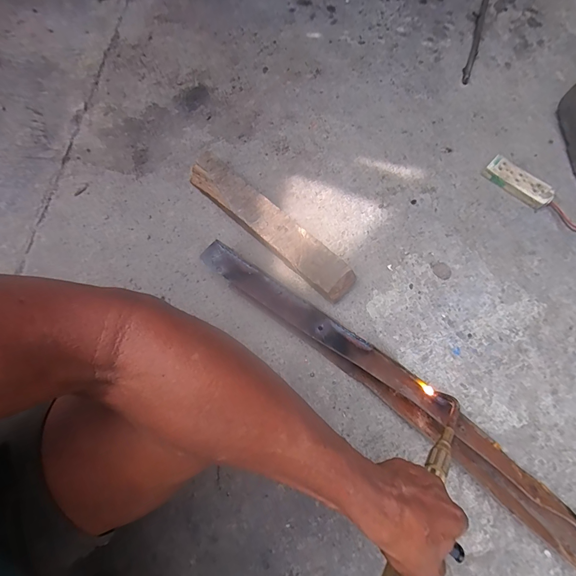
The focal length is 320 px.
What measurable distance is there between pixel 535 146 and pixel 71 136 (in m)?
1.02

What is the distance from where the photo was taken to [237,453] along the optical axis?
8.38 inches

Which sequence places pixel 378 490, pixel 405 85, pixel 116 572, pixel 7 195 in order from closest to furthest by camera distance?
pixel 378 490 < pixel 116 572 < pixel 7 195 < pixel 405 85

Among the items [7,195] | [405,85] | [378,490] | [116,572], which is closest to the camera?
[378,490]

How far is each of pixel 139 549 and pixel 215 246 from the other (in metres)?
0.50

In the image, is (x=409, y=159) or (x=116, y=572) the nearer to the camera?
(x=116, y=572)

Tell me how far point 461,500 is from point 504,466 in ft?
0.30

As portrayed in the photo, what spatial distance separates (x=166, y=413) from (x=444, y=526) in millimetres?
249

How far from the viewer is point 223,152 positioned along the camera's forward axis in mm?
715

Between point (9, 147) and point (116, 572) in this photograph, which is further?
point (9, 147)

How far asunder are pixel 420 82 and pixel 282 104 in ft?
1.11

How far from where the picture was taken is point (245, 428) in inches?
8.26

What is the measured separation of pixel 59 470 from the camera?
0.25m

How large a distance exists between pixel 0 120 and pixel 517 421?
118.3cm

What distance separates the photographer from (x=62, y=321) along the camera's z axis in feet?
0.57

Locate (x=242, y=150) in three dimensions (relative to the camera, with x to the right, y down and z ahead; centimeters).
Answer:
(-10.0, -30.5, 71.8)

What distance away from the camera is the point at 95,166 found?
0.69m

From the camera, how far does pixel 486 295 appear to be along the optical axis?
614 millimetres

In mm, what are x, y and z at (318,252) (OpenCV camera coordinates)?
(57, -66, 601)

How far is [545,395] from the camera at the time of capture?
560mm

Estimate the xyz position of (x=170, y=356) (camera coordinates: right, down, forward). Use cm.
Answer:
(-7.0, 4.1, 19.3)

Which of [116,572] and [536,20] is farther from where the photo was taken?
[536,20]

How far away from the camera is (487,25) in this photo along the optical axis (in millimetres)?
827
